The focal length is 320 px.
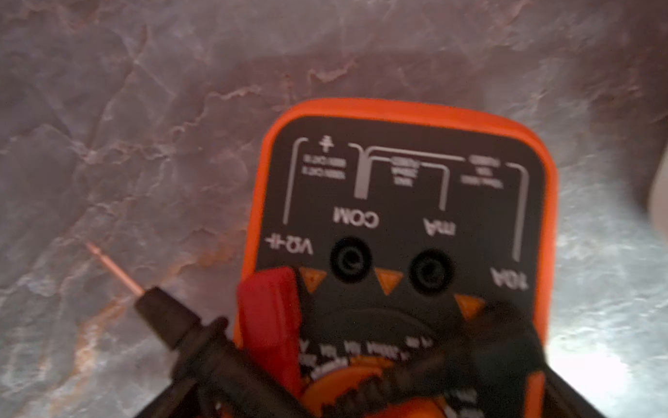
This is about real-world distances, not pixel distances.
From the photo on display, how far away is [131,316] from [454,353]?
113 millimetres

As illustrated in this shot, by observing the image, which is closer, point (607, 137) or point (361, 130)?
point (361, 130)

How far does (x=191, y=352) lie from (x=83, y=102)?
0.309 feet

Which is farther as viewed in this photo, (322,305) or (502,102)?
(502,102)

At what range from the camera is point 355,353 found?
7.3 cm

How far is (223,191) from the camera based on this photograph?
11.4 centimetres

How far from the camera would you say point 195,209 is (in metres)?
0.12

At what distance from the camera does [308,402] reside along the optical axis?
74mm

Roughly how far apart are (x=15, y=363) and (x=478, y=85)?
18.7cm

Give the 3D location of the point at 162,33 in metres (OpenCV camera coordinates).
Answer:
(-0.055, -0.053, 0.109)

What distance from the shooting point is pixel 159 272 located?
12.1cm

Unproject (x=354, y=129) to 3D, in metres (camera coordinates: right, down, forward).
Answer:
(0.005, -0.017, 0.075)

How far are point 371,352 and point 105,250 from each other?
0.333 ft

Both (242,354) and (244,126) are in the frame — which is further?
(244,126)

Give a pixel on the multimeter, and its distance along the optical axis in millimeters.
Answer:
(406, 206), 72 millimeters

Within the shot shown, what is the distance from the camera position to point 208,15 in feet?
0.35

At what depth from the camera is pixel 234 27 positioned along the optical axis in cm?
10.6

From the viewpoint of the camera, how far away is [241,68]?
0.11m
